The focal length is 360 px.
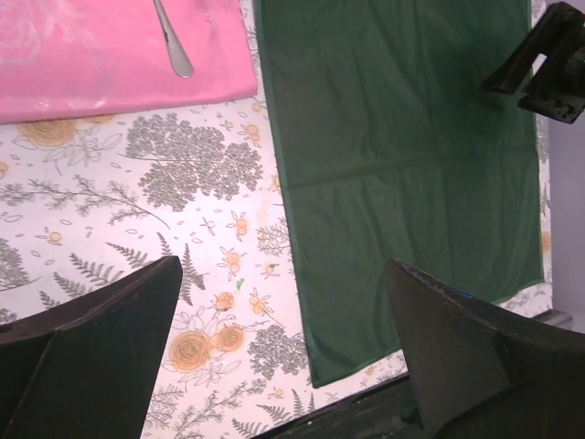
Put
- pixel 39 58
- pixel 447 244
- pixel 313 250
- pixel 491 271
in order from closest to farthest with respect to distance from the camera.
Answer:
pixel 39 58
pixel 313 250
pixel 447 244
pixel 491 271

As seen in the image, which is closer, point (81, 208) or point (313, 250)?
point (81, 208)

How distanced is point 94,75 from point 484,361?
0.337m

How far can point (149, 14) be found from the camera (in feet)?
1.038

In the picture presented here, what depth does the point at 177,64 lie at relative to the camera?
1.076 feet

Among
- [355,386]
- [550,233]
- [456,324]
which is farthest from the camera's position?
[550,233]

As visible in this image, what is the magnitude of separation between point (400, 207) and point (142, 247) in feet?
1.032

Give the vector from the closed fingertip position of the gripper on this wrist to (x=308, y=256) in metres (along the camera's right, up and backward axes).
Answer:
(0.027, -0.020, -0.255)

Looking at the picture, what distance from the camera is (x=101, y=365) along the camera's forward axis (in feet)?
0.285

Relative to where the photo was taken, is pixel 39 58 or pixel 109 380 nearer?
pixel 109 380

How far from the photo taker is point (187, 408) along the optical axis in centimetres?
35.1

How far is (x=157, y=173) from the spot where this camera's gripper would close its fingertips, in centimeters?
22.2

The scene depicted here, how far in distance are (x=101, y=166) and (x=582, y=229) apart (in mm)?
746

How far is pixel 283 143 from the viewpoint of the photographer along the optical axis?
0.384 meters

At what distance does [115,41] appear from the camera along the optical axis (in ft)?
1.000

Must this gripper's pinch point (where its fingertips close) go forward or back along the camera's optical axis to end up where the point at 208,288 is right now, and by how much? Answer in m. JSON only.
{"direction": "forward", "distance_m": 0.206}

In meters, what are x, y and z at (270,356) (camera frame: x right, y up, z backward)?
(-0.017, -0.145, -0.389)

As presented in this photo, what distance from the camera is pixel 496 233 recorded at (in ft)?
1.822

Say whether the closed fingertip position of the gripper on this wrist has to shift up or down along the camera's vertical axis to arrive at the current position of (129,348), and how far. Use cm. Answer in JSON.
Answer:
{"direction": "down", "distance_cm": 1.8}

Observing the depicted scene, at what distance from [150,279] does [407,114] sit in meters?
0.428

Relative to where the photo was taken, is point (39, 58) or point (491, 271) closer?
point (39, 58)

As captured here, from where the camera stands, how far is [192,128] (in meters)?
0.340

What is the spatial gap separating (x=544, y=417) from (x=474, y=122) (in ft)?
1.783

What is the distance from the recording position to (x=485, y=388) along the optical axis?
76 mm

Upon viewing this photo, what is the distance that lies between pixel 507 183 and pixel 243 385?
496mm

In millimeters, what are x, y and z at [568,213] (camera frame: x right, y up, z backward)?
(500, 16, -626)

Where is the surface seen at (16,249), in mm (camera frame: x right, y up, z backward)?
(-215, -21, -283)
